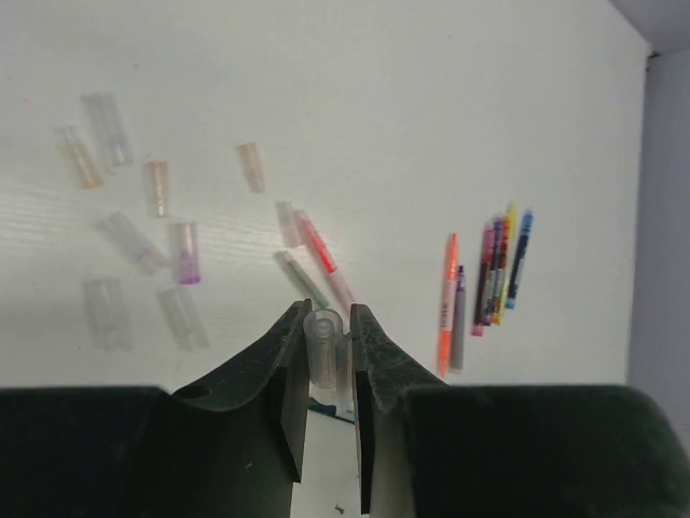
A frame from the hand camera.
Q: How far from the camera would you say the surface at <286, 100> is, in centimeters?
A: approximately 30.4 centimetres
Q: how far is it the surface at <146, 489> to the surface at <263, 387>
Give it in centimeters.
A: approximately 4.1 centimetres
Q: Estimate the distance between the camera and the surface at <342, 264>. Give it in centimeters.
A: approximately 33.6 centimetres
